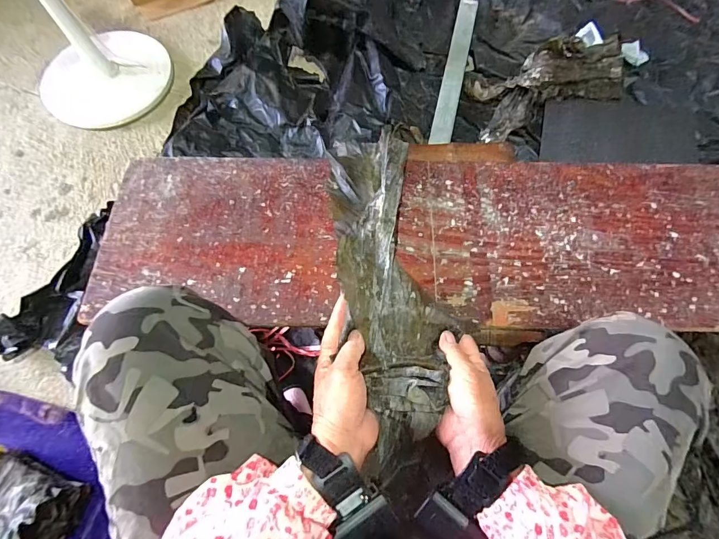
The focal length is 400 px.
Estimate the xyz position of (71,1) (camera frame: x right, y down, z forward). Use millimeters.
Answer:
(-816, -763, 1194)

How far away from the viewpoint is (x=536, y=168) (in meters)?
0.573

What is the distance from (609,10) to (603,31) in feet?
0.417

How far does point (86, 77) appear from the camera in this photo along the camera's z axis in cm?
104.7

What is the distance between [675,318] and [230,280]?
0.560m

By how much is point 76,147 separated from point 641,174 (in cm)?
117.8

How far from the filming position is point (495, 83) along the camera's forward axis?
3.264 ft

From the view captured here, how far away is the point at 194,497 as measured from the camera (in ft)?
1.143

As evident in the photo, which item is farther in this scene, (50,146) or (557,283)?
(50,146)

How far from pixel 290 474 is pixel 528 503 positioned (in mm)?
199

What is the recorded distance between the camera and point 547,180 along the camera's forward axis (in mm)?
566

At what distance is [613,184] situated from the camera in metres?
0.560

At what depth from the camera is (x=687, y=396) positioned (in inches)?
14.07

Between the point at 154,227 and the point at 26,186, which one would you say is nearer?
the point at 154,227

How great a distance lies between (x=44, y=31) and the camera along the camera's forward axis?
3.741ft

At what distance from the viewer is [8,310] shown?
2.805ft

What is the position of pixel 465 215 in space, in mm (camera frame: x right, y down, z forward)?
(147, -74, 546)

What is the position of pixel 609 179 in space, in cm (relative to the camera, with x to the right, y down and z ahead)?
(36.2, -13.0, 56.3)

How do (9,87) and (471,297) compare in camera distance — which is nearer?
(471,297)

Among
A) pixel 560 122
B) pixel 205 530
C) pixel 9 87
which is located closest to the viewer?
pixel 205 530

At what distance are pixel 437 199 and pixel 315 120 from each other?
0.517 m

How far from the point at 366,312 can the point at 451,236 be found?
0.576ft

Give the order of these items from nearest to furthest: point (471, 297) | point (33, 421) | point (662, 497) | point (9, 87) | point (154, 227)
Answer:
point (662, 497) → point (471, 297) → point (154, 227) → point (33, 421) → point (9, 87)
